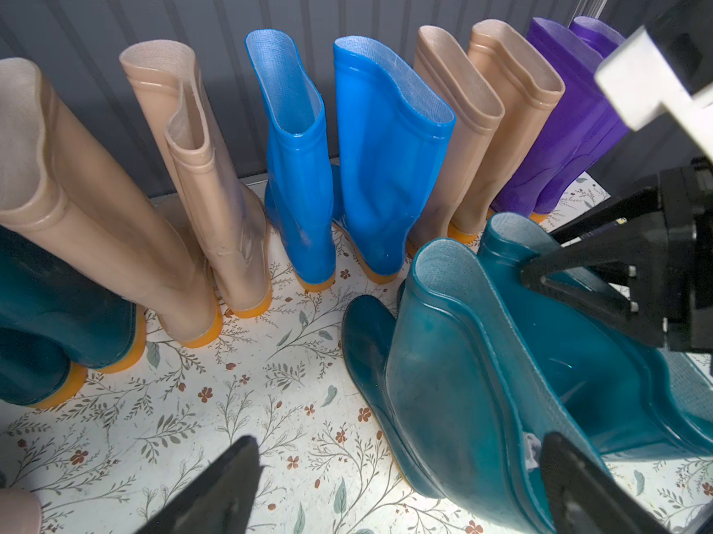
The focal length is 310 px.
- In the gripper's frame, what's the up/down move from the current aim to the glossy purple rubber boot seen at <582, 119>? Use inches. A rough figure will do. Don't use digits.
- up: three inches
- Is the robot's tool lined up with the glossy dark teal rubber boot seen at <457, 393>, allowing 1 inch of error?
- no
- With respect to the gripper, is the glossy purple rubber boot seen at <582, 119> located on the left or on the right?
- right
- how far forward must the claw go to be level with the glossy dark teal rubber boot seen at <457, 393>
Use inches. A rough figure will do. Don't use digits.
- three inches
